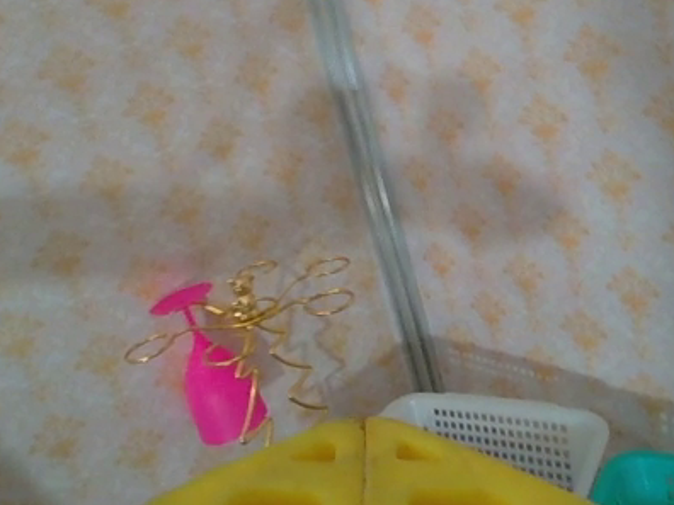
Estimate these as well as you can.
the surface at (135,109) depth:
74.5 cm.
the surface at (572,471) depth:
71.4 cm.
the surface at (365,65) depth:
86.0 cm.
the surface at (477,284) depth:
86.0 cm.
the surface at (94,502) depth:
77.2 cm.
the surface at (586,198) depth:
66.7 cm.
